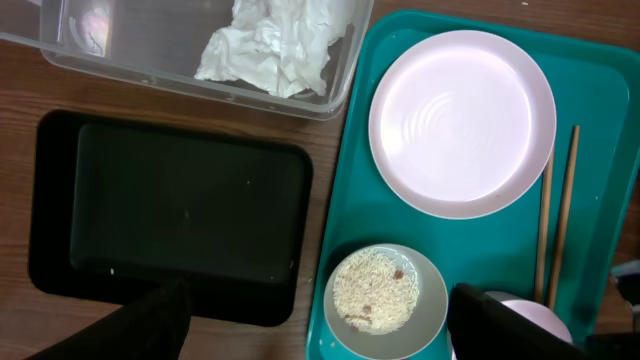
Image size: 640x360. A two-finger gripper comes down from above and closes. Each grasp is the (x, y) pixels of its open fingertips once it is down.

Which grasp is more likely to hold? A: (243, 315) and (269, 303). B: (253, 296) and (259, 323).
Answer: B

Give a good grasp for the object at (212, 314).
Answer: [[223, 284], [229, 326]]

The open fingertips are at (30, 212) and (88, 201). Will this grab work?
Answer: Yes

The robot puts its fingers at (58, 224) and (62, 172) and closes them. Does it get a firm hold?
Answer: No

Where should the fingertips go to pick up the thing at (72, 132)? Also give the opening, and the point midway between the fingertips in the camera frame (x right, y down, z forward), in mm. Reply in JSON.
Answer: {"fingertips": [[25, 242], [87, 228]], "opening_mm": 71, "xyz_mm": [-286, 59, 348]}

